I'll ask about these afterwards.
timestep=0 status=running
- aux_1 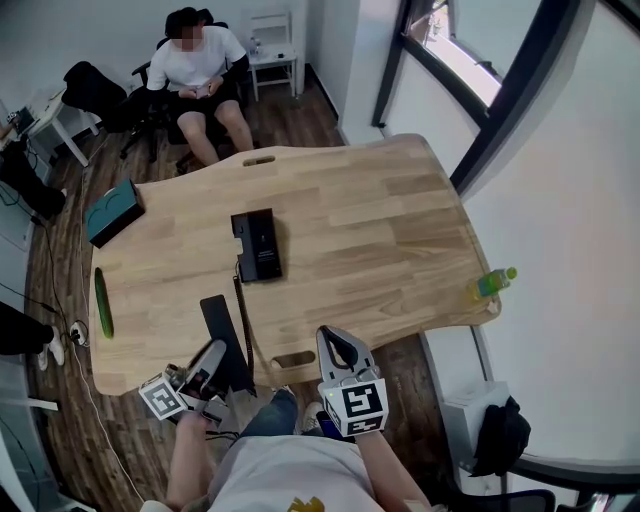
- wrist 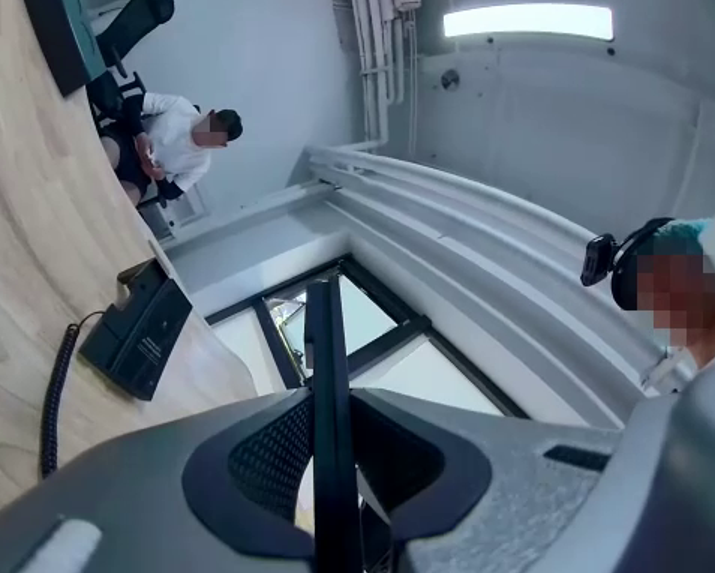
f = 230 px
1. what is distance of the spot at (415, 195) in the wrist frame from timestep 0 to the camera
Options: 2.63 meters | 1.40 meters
1.40 meters
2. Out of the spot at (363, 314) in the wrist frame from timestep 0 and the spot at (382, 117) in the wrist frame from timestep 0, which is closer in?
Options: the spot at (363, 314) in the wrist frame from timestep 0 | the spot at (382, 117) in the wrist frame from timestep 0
the spot at (363, 314) in the wrist frame from timestep 0
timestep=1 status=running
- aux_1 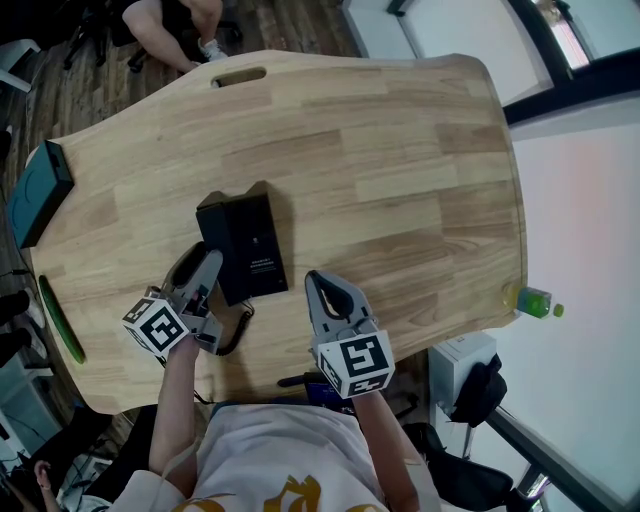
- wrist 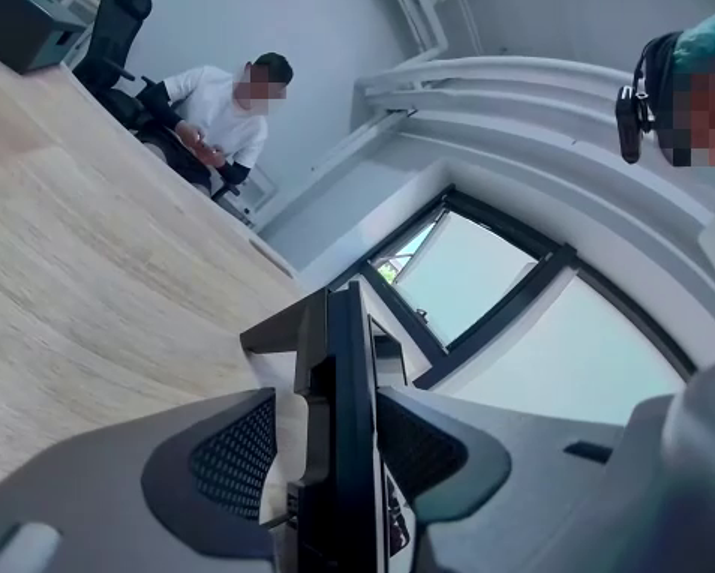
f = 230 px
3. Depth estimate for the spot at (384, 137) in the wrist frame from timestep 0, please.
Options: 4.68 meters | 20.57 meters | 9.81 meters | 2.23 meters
2.23 meters
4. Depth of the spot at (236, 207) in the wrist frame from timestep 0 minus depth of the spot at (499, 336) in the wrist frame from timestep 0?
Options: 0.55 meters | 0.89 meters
0.89 meters
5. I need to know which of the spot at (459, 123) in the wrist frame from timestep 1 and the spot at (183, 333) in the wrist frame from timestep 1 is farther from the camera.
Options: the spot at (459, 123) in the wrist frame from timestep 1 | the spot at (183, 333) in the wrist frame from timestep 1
the spot at (459, 123) in the wrist frame from timestep 1
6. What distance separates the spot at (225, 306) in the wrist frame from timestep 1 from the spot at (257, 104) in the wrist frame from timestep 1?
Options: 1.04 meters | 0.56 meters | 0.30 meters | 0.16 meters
1.04 meters
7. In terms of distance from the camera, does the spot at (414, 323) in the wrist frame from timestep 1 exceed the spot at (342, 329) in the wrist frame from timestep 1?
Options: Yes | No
Yes
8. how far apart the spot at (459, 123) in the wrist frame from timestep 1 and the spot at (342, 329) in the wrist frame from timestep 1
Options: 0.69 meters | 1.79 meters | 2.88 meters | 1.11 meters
1.79 meters
